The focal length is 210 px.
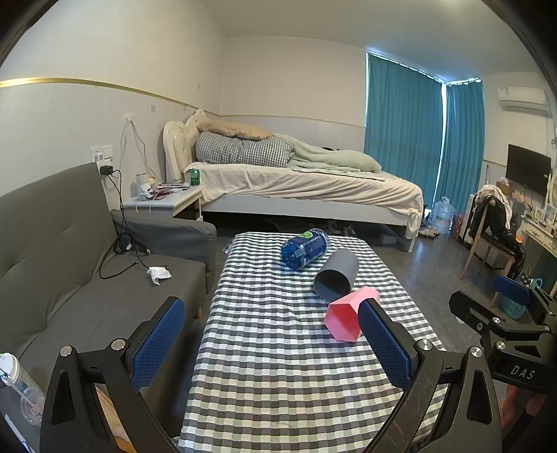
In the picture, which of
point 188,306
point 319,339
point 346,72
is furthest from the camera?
point 346,72

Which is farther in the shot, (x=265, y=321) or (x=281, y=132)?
(x=281, y=132)

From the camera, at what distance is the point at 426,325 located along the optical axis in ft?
0.96

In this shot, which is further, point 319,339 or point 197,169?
point 197,169

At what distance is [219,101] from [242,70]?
583 mm

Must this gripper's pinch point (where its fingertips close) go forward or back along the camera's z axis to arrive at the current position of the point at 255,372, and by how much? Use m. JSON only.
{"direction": "forward", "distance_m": 0.103}

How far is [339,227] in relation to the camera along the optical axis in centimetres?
183.1

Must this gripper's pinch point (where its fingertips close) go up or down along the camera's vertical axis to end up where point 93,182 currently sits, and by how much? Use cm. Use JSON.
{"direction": "up", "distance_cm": 28.3}

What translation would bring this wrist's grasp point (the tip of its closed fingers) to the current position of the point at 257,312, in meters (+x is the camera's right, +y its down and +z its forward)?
(-0.021, 0.087, 0.208)

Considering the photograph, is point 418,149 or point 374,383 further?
point 418,149

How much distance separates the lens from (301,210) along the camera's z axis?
5.044 ft

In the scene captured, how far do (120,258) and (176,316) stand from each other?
36.91 inches

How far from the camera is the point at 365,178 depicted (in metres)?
1.47

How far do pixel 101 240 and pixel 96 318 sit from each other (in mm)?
397

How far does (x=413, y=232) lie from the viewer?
1.50 metres

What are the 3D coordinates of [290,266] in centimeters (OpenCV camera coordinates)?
(4.3, 6.2, 46.9)

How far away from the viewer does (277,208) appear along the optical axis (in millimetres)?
1543

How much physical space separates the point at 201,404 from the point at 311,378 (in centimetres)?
14.0

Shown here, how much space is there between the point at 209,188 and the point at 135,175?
55.8cm

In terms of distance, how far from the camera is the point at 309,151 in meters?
1.95

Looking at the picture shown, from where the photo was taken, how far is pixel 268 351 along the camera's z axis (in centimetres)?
26.6

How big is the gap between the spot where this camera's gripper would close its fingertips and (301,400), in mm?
173

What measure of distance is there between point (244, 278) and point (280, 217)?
160.2 cm

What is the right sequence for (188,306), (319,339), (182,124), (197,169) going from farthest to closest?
(182,124) > (197,169) > (188,306) > (319,339)

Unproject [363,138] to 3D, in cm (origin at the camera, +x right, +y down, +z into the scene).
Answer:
(134.1, -144.0, 263.6)

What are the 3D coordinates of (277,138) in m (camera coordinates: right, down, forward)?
(0.056, -0.860, 1.710)

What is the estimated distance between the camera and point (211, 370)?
0.748 ft
